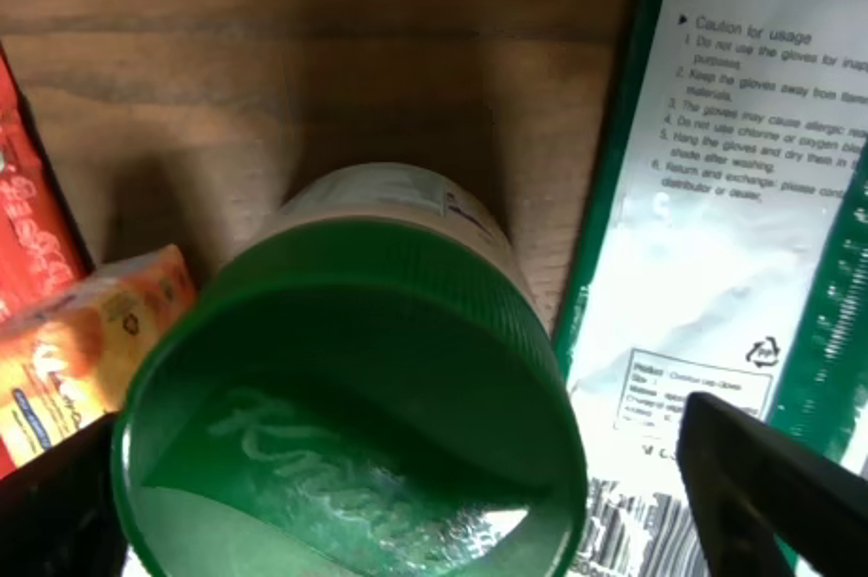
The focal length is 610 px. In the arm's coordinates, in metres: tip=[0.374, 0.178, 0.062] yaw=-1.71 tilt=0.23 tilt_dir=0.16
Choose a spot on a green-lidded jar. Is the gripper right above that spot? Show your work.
Green-lidded jar: at (353, 408)
Where the gripper would land: (392, 459)
Offset right in the image ≈ -0.004 m
Offset up in the image ≈ 0.017 m
Image right, in the arm's axes = (cos(yaw), sin(yaw)) = (cos(-1.71), sin(-1.71)) = (-0.139, -0.990)
Image up, in the arm's axes = (-sin(yaw), cos(yaw)) = (0.990, -0.139)
Move = offset right * image right + offset up * image up = -0.004 * (-0.139, -0.990) + 0.017 * (0.990, -0.139) = (0.017, 0.002) m
Target = tip + move = (0.374, 0.178) + (0.017, 0.002) = (0.391, 0.180) m
Distance to move = sqrt(0.017^2 + 0.002^2) = 0.017 m
Lined up (within 0.02 m)? 0.017 < 0.02, so yes
